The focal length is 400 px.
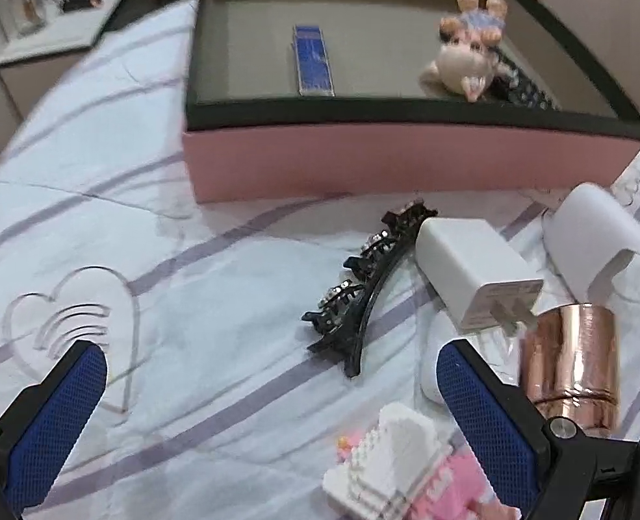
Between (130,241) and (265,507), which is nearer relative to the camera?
(265,507)

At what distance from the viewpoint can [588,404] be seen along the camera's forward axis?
0.117 metres

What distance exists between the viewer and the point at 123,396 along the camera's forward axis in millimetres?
135

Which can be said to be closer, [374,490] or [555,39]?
[374,490]

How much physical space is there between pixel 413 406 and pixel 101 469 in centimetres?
12.3

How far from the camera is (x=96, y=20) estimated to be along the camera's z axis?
2.452 ft

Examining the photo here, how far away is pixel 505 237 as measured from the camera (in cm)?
19.7

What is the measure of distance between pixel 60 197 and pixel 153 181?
0.170ft

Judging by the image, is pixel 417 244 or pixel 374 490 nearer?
pixel 374 490

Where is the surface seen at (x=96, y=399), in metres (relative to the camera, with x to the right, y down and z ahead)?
(-0.060, 0.040, 0.093)

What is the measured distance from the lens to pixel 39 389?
0.071 metres

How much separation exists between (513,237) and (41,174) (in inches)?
10.24

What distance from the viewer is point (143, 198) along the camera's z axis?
7.08 inches

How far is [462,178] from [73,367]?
0.187 meters

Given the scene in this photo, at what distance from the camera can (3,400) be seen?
0.123 m

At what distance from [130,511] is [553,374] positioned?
0.165 meters

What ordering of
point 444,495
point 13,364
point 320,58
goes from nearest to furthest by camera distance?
1. point 444,495
2. point 13,364
3. point 320,58

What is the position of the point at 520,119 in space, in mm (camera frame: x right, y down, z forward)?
(97, -64, 165)

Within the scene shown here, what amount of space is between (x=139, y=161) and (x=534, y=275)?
19.6cm

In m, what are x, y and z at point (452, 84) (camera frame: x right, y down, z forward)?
(0.086, -0.107, 0.224)

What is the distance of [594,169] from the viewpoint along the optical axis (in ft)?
0.674

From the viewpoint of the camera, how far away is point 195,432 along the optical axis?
0.438ft

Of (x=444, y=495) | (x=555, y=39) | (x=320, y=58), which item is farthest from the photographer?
(x=555, y=39)
